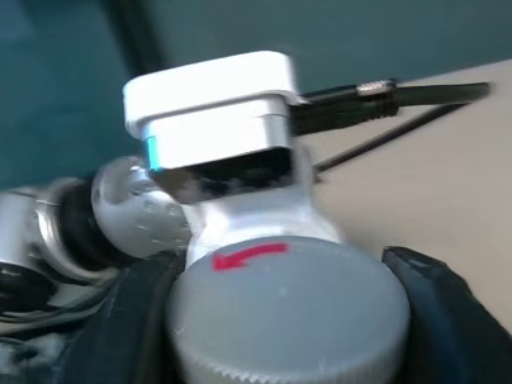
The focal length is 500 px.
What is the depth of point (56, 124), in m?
1.19
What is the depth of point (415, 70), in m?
1.17
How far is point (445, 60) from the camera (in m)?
1.16
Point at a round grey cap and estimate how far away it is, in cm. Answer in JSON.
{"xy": [288, 325], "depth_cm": 10.3}
